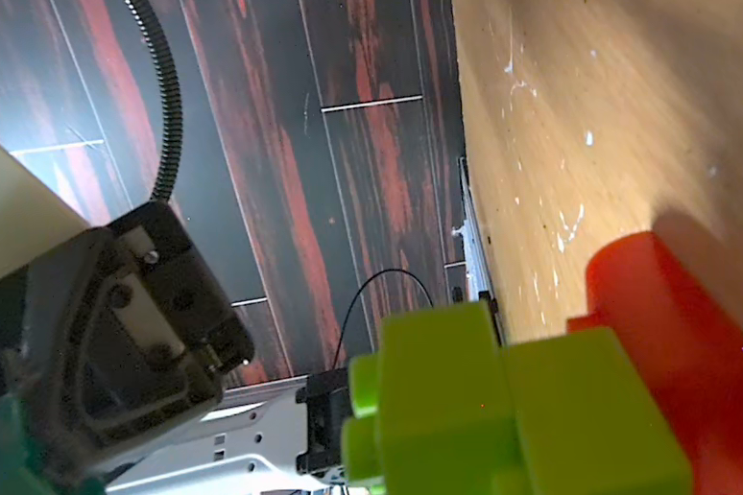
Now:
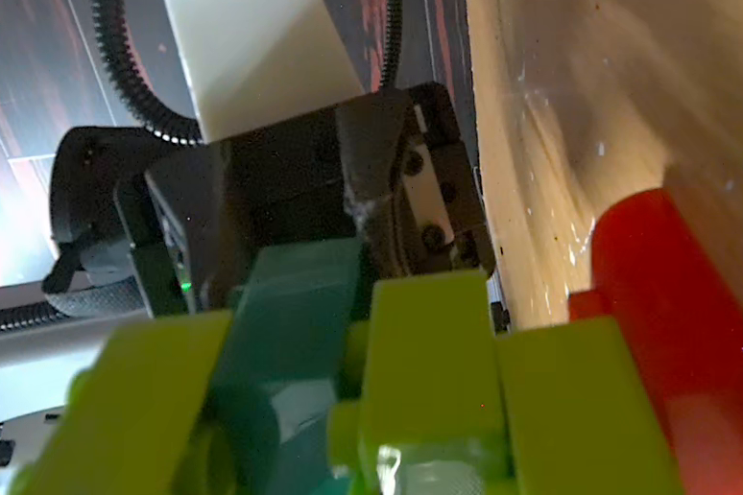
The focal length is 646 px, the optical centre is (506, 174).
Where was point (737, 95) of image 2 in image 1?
[720, 86]
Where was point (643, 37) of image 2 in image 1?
[630, 31]
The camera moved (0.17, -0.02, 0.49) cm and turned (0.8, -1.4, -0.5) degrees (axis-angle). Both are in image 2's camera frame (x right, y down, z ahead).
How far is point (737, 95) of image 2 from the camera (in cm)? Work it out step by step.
In image 1: (720, 86)
Lens distortion: small
Corrected for the turn = (720, 86) rotated by (-0.8, 1.4, 0.5) degrees = (738, 96)
Shift in x = 738 − 737 = 1 px, too small to triangulate
Depth by eye ≈ 8.8 cm
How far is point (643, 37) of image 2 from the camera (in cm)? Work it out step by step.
In image 1: (630, 31)
Lens distortion: small, but non-square pixels can throw off triangulation
Depth by eye ≈ 12.4 cm
